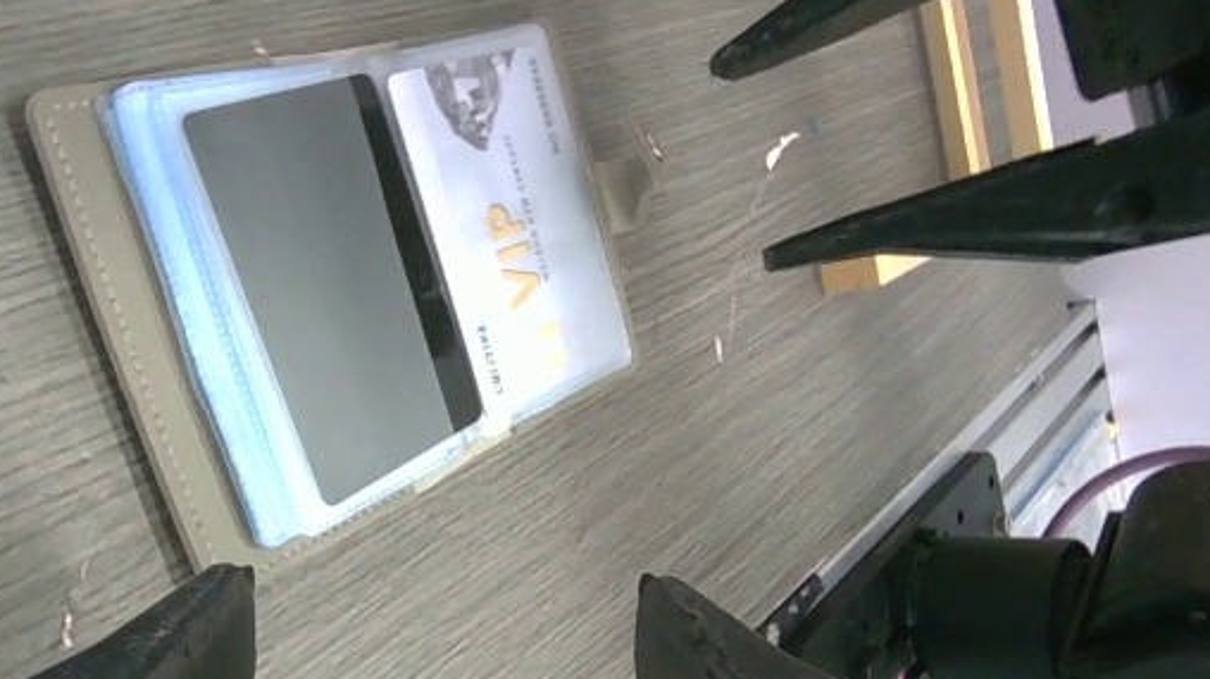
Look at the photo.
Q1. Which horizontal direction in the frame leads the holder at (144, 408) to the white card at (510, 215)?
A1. right

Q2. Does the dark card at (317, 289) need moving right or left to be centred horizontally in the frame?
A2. right

